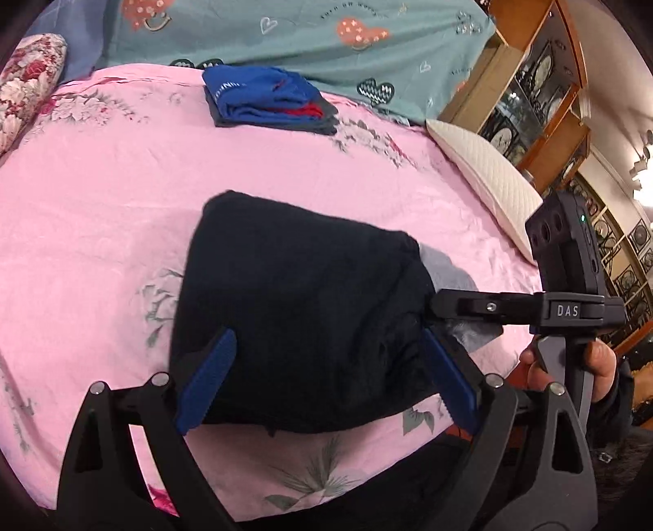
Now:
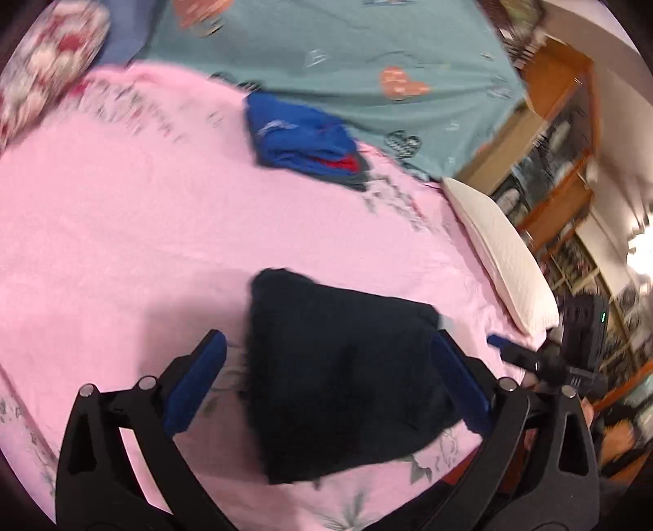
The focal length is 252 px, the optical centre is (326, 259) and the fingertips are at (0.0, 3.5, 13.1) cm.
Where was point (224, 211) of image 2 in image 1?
[184, 167]
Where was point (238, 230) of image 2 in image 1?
[197, 180]
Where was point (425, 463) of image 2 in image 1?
[423, 407]
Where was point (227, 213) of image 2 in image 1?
[187, 168]
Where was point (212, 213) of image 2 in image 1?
[172, 170]
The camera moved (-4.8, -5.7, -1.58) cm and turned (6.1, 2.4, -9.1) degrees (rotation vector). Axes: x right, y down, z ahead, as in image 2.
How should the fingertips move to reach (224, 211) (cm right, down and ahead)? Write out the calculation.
In image 1: (184, 167)
Lens distortion: too large to triangulate
Depth by eye ≈ 28.7 cm
Right of the camera ≈ -12.5 cm
Down from the camera ≈ -5.8 cm
Offset = (right, down, depth) − fingertips = (-12.5, -5.8, 28.7) − (0.0, 3.5, 13.1) = (-12.5, -9.3, 15.6) cm
Between the fingers? no
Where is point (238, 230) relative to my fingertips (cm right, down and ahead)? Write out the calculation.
In image 1: (197, 180)
Lens distortion: too large to triangulate
Depth by eye ≈ 28.3 cm
Right of the camera ≈ -10.3 cm
Down from the camera ≈ -3.5 cm
Offset = (right, down, depth) − fingertips = (-10.3, -3.5, 28.3) − (0.0, 3.5, 13.1) = (-10.3, -7.0, 15.2) cm
Between the fingers? no
